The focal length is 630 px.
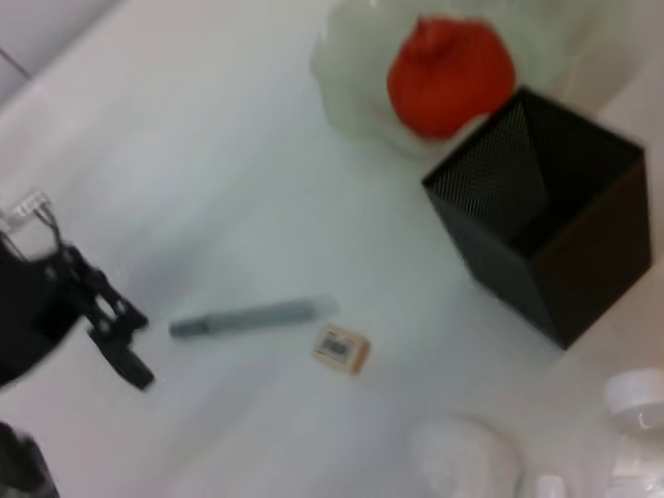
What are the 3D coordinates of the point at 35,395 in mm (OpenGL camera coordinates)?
(-236, -113, -493)

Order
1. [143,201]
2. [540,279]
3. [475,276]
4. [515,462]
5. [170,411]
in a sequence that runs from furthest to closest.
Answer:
[143,201] → [170,411] → [475,276] → [515,462] → [540,279]

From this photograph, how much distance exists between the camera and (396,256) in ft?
1.390

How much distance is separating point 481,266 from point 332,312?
0.387ft

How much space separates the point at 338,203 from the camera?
0.470 m

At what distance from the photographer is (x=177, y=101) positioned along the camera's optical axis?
0.623 meters

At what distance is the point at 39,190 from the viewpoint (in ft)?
2.098

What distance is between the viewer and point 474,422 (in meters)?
0.347

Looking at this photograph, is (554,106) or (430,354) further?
(430,354)

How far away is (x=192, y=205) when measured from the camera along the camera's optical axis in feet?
1.753

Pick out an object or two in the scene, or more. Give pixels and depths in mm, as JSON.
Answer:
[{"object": "pen holder", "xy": [540, 208], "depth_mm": 381}, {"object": "eraser", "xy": [341, 350], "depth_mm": 391}, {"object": "glue", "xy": [250, 316], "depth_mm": 437}]

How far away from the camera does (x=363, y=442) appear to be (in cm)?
36.7

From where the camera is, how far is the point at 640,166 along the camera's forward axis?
0.270m

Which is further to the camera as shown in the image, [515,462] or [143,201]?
[143,201]

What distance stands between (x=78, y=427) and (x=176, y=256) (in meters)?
0.145

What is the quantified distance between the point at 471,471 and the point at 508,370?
59 mm

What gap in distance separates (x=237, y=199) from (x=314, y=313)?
0.141 metres

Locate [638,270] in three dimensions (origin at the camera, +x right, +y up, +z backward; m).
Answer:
(0.162, -0.011, -0.343)
